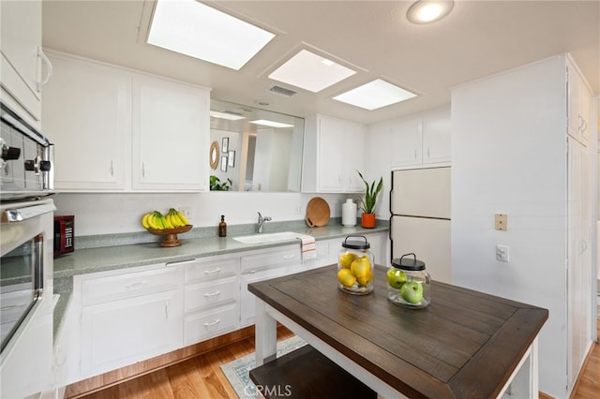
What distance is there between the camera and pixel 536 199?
1.81 m

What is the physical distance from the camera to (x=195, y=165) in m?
2.31

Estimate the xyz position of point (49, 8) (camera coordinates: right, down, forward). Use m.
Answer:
(-1.26, -0.96, 1.32)

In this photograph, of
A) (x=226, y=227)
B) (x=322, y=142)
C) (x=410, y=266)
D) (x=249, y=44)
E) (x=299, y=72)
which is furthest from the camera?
(x=322, y=142)

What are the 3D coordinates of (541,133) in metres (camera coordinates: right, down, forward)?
(1.65, -0.45, 1.79)

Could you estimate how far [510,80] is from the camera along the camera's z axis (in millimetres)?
1935

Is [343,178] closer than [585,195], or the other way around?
[585,195]

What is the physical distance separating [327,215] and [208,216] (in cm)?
160

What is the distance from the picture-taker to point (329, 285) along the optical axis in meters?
1.36

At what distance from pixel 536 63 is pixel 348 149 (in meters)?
2.00

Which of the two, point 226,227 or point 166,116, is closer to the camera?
point 166,116

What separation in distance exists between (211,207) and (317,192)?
1274 mm

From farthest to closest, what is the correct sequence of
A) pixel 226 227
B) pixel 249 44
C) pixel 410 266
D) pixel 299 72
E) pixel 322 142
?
pixel 322 142 > pixel 226 227 > pixel 299 72 > pixel 249 44 > pixel 410 266

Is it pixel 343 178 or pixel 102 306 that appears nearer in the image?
pixel 102 306

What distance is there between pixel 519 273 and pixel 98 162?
3.15 metres

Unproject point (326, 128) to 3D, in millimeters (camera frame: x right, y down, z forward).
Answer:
(336, -890, 3301)

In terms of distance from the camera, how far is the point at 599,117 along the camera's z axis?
95.5 inches

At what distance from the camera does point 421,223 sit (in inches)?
118

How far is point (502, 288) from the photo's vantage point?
6.48ft

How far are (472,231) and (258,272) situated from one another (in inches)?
72.5

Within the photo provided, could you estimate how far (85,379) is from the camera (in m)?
1.73

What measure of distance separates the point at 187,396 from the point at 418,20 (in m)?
2.66

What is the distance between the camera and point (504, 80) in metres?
1.96
